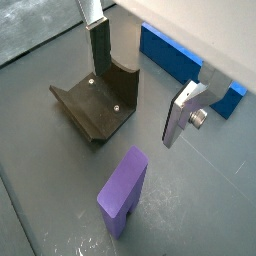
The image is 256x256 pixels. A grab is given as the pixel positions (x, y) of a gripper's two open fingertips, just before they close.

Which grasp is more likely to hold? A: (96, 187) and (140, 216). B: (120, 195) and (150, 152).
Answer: A

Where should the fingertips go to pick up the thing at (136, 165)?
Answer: [[107, 176], [140, 210]]

